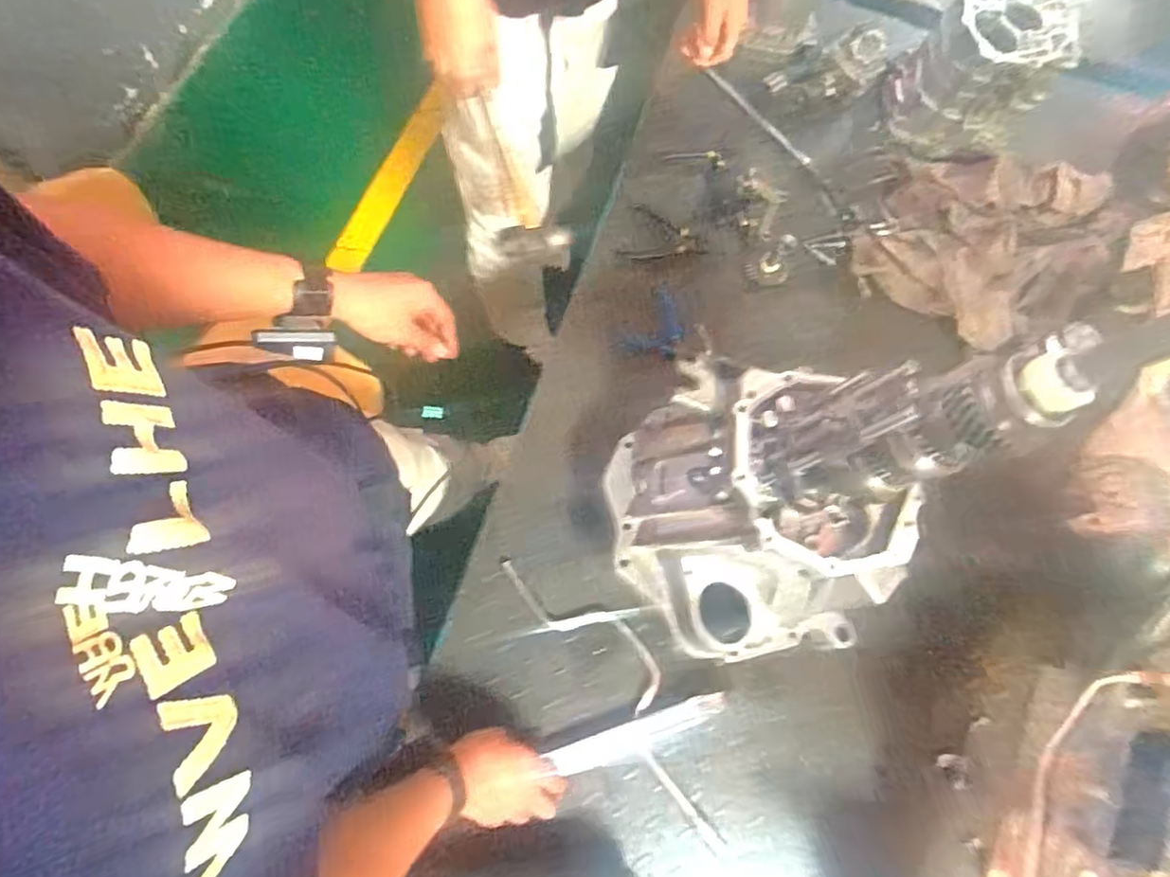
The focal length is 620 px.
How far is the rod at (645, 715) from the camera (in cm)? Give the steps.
Edge pixels: (504, 558), (720, 853)
Physical size ≈ 44.2 cm
Size in pixels = √((720 - 504)² + (853 - 558)²) = 366 px
Distance from the camera = focal length · physical size / size in pixels = 620 · 44.2 / 366 = 74.9 cm
